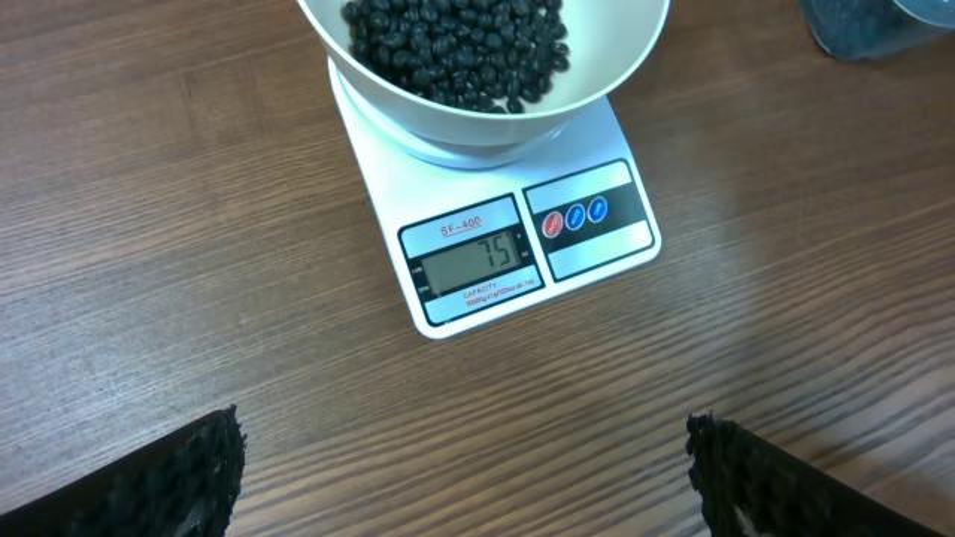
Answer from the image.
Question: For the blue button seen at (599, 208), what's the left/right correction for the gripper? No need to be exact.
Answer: Right 7 cm

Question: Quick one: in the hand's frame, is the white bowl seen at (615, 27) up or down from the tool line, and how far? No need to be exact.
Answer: Up 8 cm

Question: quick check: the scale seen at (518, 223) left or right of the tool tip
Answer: Right

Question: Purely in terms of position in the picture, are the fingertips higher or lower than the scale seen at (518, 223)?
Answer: Lower

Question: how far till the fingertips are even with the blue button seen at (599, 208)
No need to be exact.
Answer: 19 cm

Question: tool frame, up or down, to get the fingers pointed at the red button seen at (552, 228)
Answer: Down

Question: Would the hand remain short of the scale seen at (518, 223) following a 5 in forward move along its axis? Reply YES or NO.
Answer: YES

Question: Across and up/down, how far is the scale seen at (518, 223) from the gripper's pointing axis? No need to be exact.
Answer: Right 2 cm, down 2 cm

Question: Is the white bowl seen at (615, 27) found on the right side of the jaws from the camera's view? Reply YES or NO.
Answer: YES

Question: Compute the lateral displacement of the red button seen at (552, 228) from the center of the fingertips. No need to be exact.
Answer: Right 4 cm

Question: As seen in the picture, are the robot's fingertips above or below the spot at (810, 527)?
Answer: Above

